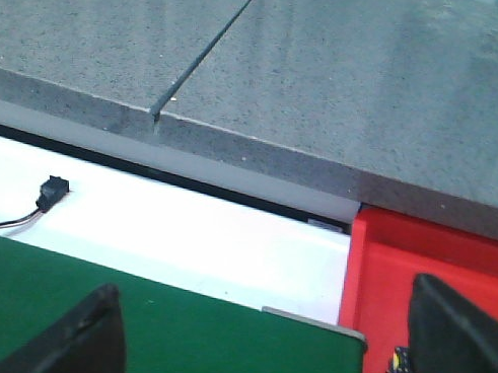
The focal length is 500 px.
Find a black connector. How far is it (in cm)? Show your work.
Location: (54, 190)
Edges: (38, 205), (64, 179)
Apparent size = sqrt((64 - 38)^2 + (205 - 179)^2) = 37 px
Real size: about 3.7 cm
Depth = focal length * real size / apparent size = 500 * 3.7 / 37 = 50.0 cm
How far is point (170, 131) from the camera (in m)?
0.50
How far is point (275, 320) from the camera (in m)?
0.35
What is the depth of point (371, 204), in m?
0.51
